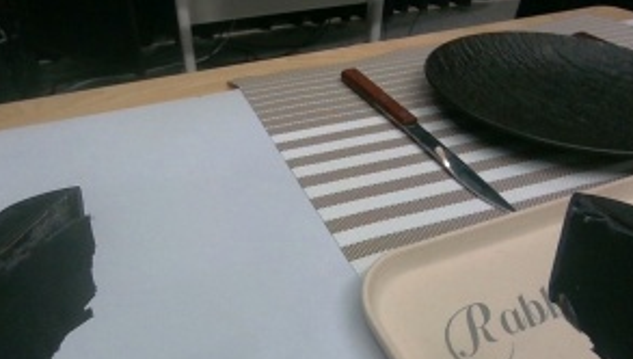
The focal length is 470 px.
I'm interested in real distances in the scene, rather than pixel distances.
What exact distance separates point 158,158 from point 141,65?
1.442m

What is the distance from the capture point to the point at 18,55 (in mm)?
1549

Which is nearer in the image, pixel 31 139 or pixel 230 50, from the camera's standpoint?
pixel 31 139

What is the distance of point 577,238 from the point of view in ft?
0.271

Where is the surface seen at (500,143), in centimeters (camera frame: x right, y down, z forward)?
(12.9, -2.5, 34.5)

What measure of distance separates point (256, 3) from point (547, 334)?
168.7cm

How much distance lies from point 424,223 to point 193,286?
0.136 meters

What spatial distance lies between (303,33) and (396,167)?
202.7 centimetres

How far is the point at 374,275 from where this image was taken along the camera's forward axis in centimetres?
23.0

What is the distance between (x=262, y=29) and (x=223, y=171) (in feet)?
6.760

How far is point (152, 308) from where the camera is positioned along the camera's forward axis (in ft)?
0.729

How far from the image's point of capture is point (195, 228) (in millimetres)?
269

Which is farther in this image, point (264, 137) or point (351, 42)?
point (351, 42)

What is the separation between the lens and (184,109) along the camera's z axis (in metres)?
0.383

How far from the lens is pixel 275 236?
0.265m

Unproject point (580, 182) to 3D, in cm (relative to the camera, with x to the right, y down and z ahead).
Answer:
(16.7, 0.2, 31.2)

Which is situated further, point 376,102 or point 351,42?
point 351,42

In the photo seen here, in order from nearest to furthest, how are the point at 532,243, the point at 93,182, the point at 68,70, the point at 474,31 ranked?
the point at 532,243, the point at 93,182, the point at 474,31, the point at 68,70

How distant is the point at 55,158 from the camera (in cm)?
32.0

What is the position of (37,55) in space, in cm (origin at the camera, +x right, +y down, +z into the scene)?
(-110.3, -49.3, 177.5)

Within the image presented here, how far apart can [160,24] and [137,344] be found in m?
2.034

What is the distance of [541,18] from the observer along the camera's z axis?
627 mm

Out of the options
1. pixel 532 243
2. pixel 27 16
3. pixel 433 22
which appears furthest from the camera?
pixel 433 22
